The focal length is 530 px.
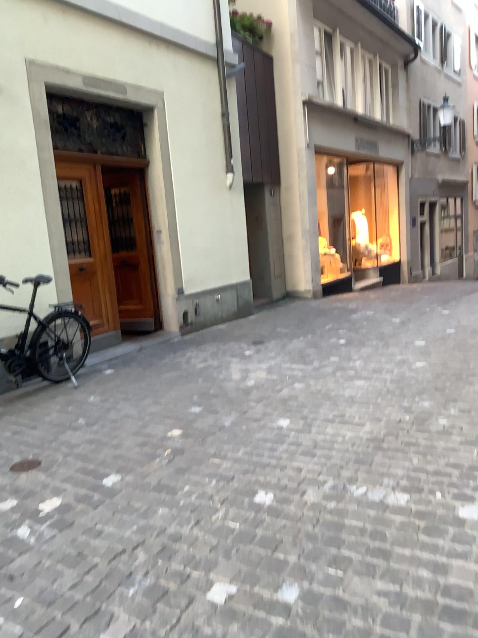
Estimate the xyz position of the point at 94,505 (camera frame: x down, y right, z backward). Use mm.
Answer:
(1002, -741, -2740)

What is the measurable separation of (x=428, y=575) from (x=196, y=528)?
102 centimetres

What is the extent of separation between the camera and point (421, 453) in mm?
2934

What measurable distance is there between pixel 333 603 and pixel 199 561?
23.5 inches

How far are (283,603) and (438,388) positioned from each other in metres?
2.55

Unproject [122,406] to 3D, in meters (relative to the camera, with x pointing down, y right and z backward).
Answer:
(0.75, -0.92, -4.22)

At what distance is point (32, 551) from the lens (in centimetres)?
239

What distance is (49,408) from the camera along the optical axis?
14.0 ft

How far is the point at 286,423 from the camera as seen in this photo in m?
3.64

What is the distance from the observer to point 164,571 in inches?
84.7

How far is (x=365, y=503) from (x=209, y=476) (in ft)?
2.94

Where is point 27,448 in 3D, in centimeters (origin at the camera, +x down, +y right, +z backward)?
(91, -140, -352)

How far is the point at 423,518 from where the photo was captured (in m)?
2.31

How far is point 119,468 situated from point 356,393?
1932 mm

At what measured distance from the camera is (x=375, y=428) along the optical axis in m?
3.38

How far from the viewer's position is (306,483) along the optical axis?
2752 millimetres

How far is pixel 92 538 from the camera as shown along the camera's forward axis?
2.44m
